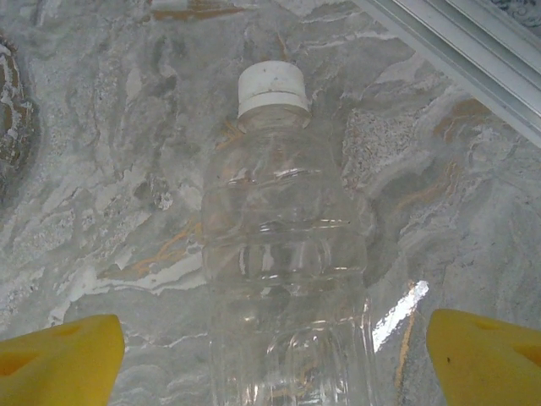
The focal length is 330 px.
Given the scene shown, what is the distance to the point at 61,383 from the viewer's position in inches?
2.71

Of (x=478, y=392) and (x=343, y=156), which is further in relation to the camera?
(x=343, y=156)

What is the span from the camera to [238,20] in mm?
169

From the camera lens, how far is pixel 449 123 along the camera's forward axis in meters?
0.163

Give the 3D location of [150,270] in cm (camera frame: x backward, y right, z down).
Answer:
(-17.3, -6.4, 3.5)

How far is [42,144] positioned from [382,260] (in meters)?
0.190

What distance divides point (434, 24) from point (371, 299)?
148 millimetres

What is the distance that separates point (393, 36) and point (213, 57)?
9.2 centimetres

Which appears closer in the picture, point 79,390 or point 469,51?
point 79,390

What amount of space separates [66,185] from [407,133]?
0.181 metres

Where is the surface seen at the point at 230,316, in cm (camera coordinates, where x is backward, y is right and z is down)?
(-16.8, -2.1, 5.8)

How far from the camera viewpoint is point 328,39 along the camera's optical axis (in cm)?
16.6

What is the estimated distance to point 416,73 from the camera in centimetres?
16.4

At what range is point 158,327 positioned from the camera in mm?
173

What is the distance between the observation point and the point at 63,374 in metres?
0.070

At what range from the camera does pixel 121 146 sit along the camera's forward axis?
174 mm
